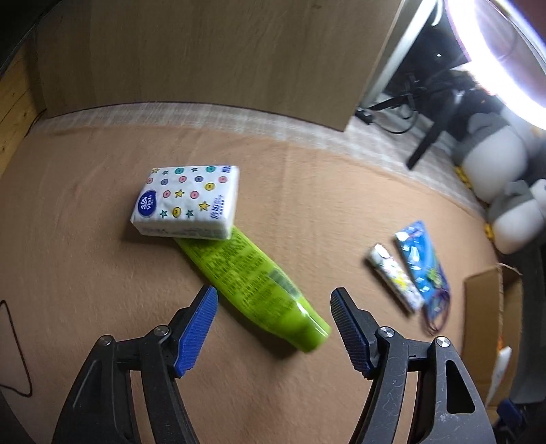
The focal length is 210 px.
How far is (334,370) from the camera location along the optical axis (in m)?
0.14

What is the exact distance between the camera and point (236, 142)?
204 millimetres

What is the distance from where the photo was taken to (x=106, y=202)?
15.3 cm

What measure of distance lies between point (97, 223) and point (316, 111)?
27.5 centimetres

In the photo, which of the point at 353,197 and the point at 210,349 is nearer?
the point at 210,349

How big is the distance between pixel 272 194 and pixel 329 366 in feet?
0.52

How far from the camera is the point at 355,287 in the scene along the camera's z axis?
0.559ft

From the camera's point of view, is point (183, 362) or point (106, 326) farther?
point (106, 326)

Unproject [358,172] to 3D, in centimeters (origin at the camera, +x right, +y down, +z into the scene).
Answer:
(9.8, -7.0, 22.3)

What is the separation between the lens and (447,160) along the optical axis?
1.040 feet

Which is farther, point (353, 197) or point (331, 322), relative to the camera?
point (353, 197)

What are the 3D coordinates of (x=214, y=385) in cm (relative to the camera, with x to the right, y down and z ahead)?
(-4.4, 11.3, 12.1)

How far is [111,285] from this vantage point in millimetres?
130

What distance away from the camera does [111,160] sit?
0.558ft

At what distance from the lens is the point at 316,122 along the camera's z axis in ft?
0.80

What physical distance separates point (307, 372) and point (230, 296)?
0.282 feet

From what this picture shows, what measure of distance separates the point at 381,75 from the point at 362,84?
0.11 metres

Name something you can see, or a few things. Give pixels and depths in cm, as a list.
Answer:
- lime-green tube [256,287]: 14.2 cm
- white tissue pack [186,202]: 13.1 cm
